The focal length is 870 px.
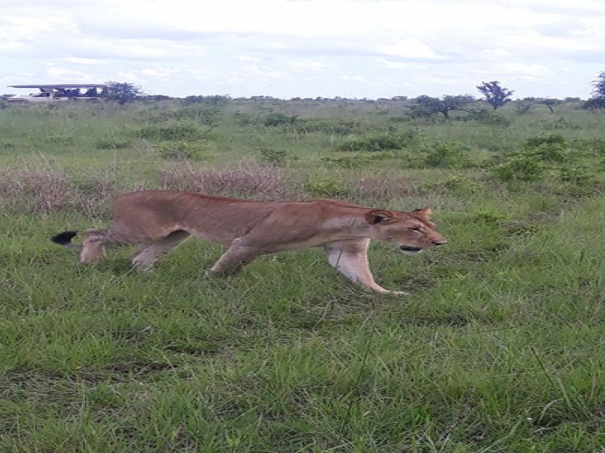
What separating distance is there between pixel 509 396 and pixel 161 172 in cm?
730

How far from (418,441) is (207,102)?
38.7 m

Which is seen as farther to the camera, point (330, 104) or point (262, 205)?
point (330, 104)

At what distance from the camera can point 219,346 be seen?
15.8 ft

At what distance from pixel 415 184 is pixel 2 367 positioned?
22.8 ft

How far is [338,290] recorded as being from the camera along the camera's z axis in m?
5.98

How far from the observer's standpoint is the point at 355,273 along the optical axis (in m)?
6.08

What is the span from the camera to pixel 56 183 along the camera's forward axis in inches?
359

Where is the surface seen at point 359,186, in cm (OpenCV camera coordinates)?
(65, -46, 998)

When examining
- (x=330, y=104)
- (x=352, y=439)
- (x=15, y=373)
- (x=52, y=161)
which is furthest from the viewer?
(x=330, y=104)

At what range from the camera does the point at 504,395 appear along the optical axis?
387 cm

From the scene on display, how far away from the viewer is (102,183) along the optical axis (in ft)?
31.2

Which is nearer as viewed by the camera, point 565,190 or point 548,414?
point 548,414

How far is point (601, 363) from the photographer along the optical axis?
430 cm

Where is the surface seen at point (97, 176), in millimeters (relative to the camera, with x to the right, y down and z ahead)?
(-2372, -577, 10024)

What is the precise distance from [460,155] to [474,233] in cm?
535

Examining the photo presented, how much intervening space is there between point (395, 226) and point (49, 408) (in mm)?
2879

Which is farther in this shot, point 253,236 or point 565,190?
point 565,190

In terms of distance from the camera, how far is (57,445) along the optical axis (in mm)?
3423

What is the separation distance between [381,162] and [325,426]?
9.60 m

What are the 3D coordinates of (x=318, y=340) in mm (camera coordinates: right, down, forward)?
(85, 624, 4789)

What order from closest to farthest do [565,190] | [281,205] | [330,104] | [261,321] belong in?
[261,321] < [281,205] < [565,190] < [330,104]

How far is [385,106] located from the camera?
4396 cm
